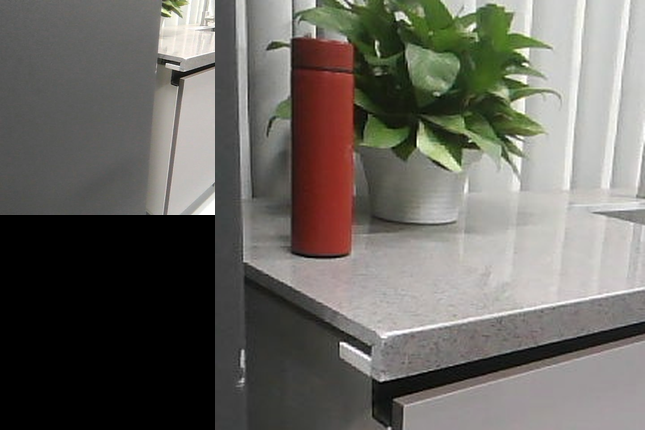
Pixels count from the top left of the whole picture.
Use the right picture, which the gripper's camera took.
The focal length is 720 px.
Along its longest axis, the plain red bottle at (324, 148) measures 24.3 cm.
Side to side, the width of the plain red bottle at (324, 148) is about 6.8 cm.
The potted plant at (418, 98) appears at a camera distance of 100.1 cm.
